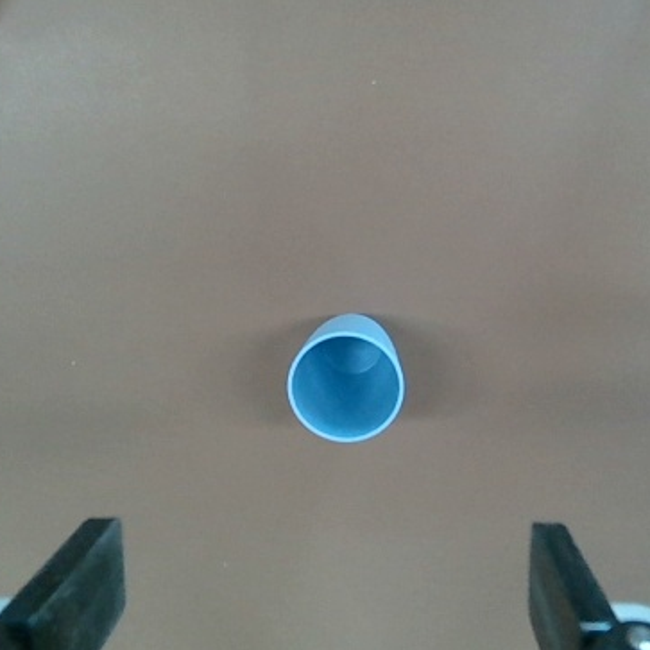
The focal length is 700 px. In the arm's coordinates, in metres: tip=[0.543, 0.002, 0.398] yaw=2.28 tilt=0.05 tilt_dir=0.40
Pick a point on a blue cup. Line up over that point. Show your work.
Blue cup: pixel (344, 382)
Going straight down, the gripper lands at: (368, 278)
Offset right in the image ≈ -0.020 m
Offset up in the image ≈ -0.082 m
Image right, in the arm's axes = (cos(yaw), sin(yaw)) = (cos(2.28), sin(2.28)) = (-0.651, 0.759)
Image up, in the arm's axes = (-sin(yaw), cos(yaw)) = (-0.759, -0.651)
Move = offset right × image right + offset up × image up = -0.020 × (-0.651, 0.759) + (-0.082) × (-0.759, -0.651) = (0.075, 0.038) m
Goal = tip + move = (0.543, 0.002) + (0.075, 0.038) = (0.618, 0.040) m
Length of the move = √(0.075² + 0.038²) = 0.084 m
Lined up to begin with (within 0.02 m)? 0.084 ≥ 0.02, so no
